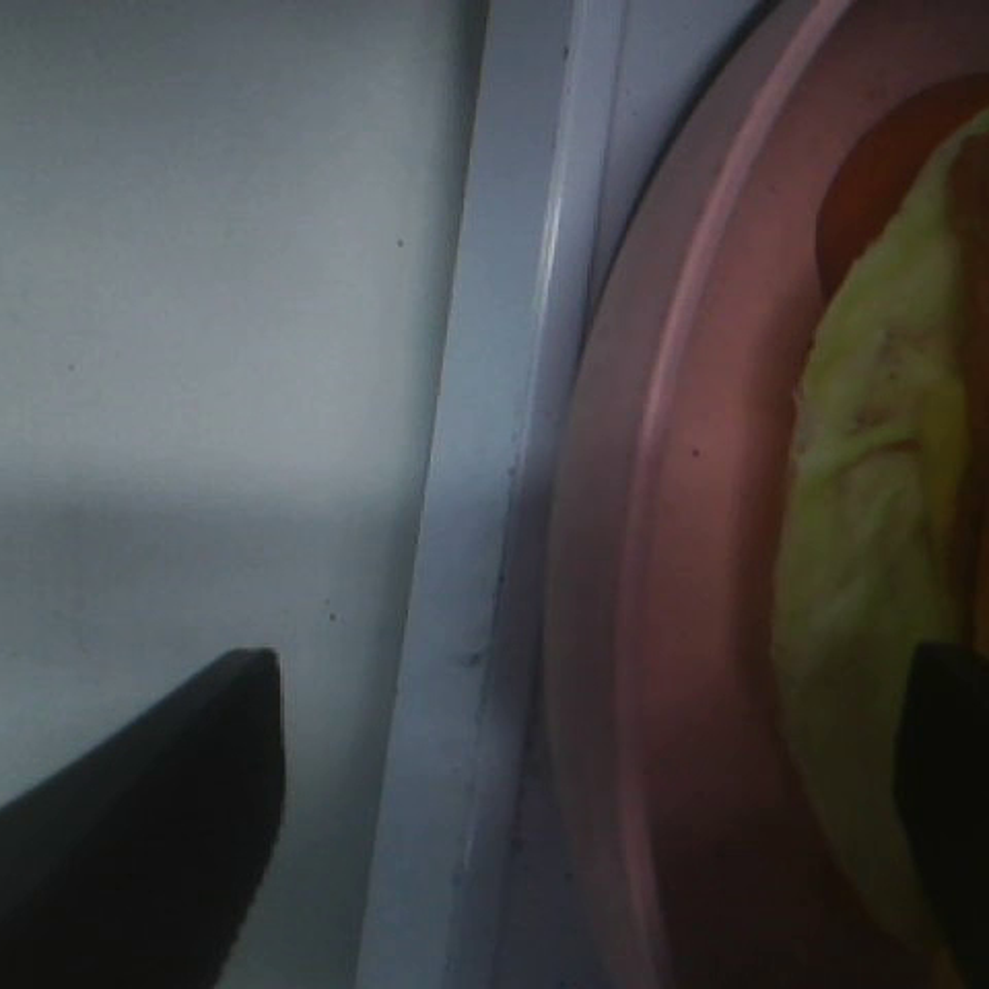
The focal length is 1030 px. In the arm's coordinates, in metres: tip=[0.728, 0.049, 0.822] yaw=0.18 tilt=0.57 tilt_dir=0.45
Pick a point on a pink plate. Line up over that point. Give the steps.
Pink plate: pixel (683, 598)
Going straight down, the gripper lands at: (495, 648)
Error right in the picture: about 0.022 m
Error up in the picture: about 0.006 m
Picture right, in the arm's axes = (cos(yaw), sin(yaw)) = (cos(0.18), sin(0.18)) = (0.984, 0.179)
Picture up, in the arm's axes = (-sin(yaw), cos(yaw)) = (-0.179, 0.984)
Move = error right * picture right + error up * picture up = 0.022 * (0.984, 0.179) + 0.006 * (-0.179, 0.984) = (0.021, 0.010) m
Target = tip + move = (0.728, 0.049) + (0.021, 0.010) = (0.749, 0.059) m
Distance to move = sqrt(0.021^2 + 0.010^2) = 0.023 m
Already lined up (within 0.02 m)? 0.023 >= 0.02, so no
